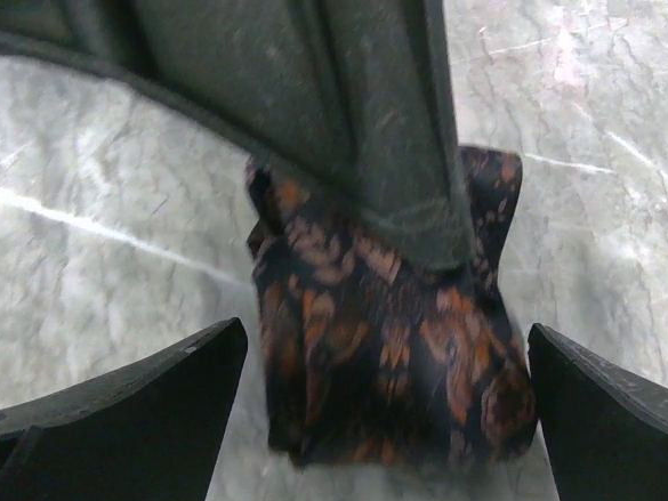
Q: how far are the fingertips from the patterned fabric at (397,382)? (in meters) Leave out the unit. 0.036
